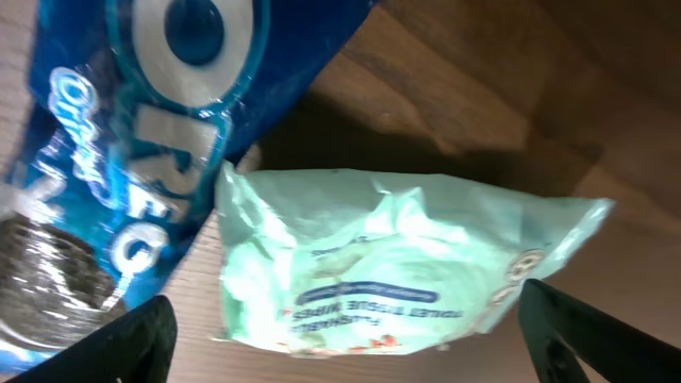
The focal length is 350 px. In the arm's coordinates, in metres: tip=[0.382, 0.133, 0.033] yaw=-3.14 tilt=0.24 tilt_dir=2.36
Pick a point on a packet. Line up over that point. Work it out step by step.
Packet: at (381, 260)
Going straight down, the gripper lands at: (329, 280)
Error right in the picture ≈ 0.017 m
Error up in the picture ≈ 0.002 m
Picture right, in the arm's axes = (cos(yaw), sin(yaw)) = (cos(-3.14), sin(-3.14)) = (-1.000, -0.002)
Picture up, in the arm's axes = (-sin(yaw), cos(yaw)) = (0.002, -1.000)
Move = error right × picture right + error up × picture up = 0.017 × (-1.000, -0.002) + 0.002 × (0.002, -1.000) = (-0.017, -0.002) m
New position = tip + move = (0.382, 0.133) + (-0.017, -0.002) = (0.365, 0.131) m
Length of the move = √((-0.017)² + (-0.002)²) = 0.017 m
Lined up to begin with (within 0.02 m)? 0.017 < 0.02, so yes
